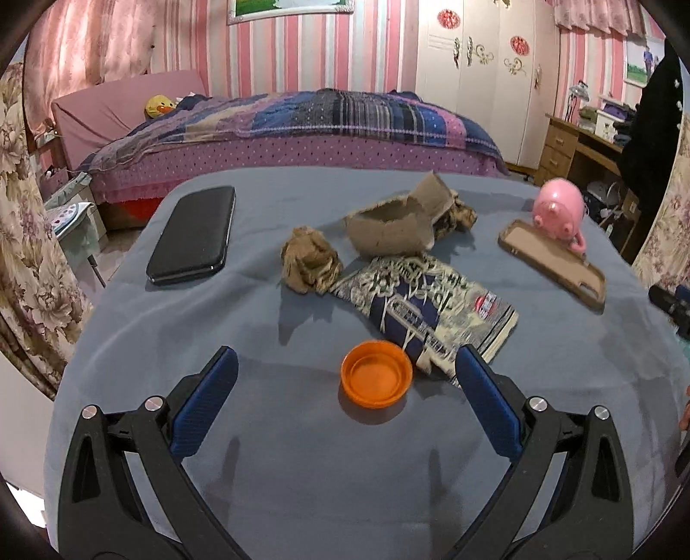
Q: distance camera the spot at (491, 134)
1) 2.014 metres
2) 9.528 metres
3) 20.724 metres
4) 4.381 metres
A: 1
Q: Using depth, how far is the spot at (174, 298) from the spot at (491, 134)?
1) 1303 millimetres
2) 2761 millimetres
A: 2
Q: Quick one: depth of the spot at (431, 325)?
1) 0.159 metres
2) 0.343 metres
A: 1
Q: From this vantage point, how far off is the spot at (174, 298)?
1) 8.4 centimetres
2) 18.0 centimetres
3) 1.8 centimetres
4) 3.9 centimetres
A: 2
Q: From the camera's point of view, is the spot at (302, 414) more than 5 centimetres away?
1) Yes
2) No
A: 1
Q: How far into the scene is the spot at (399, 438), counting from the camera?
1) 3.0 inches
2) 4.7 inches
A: 2
